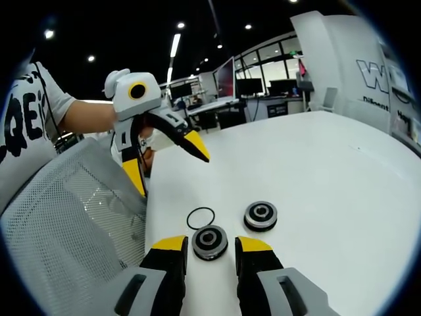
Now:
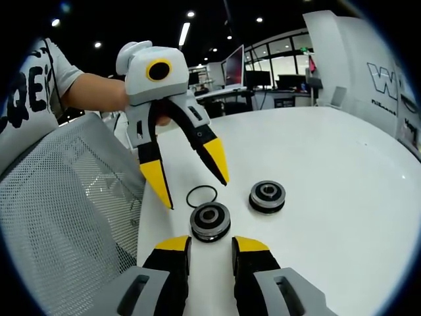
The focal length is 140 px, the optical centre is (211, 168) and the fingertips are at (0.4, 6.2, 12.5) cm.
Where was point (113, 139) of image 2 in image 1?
[111, 162]
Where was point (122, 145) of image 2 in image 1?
[120, 167]
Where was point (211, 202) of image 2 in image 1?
[209, 225]
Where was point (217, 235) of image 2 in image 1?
[217, 254]
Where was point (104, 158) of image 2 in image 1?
[104, 181]
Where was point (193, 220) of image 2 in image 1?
[194, 242]
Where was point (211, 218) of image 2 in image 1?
[210, 241]
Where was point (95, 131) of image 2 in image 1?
[94, 156]
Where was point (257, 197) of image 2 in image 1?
[251, 218]
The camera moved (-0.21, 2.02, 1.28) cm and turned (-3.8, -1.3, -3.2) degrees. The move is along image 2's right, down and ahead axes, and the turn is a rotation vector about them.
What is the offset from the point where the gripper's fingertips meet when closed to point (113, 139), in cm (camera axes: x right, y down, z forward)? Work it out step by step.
Same point in image 1: (111, 162)
Lens distortion: too large to triangulate
Depth ≈ 23.5 cm
Right of the camera ≈ -20.5 cm
Down from the camera ≈ -6.2 cm
Offset = (right, down, depth) − fingertips = (-20.5, -6.2, 23.5) − (0.4, 6.2, 12.5) = (-20.9, -12.4, 11.0) cm
Between the fingers? no
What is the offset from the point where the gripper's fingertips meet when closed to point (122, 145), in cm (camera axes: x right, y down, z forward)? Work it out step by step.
Same point in image 1: (120, 167)
Lens distortion: too large to triangulate
Depth ≈ 25.7 cm
Right of the camera ≈ -19.3 cm
Down from the camera ≈ -5.0 cm
Offset = (right, down, depth) − fingertips = (-19.3, -5.0, 25.7) − (0.4, 6.2, 12.5) = (-19.7, -11.2, 13.2) cm
Between the fingers? no
